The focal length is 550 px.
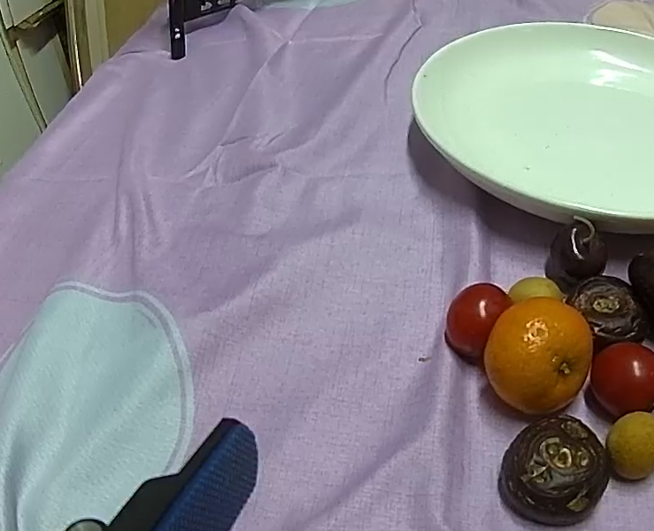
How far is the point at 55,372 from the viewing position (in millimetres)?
250

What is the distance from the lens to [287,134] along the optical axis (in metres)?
0.38

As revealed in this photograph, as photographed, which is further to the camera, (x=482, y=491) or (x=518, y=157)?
(x=518, y=157)

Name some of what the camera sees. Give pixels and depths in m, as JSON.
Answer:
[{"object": "dark wrinkled fruit", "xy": [555, 471], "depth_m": 0.162}, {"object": "table", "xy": [139, 201], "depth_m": 0.353}, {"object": "big orange", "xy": [537, 355], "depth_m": 0.181}]

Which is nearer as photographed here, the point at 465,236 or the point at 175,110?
the point at 465,236

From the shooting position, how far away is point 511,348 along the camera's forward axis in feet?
0.61

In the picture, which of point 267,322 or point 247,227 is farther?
point 247,227

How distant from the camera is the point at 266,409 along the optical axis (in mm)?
226

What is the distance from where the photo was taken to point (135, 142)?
41.8cm

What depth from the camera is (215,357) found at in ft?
0.80

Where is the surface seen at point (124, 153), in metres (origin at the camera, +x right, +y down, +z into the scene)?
(-0.166, -0.086, 0.409)

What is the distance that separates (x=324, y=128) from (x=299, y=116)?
0.03 metres

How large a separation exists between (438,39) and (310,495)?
0.41 m

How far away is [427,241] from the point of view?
0.919 ft

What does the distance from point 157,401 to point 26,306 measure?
5.32 inches

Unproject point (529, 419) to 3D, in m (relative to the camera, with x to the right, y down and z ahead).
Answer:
(0.078, 0.061, 0.198)

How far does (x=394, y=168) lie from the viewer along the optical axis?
0.33m

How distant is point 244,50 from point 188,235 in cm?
28.0
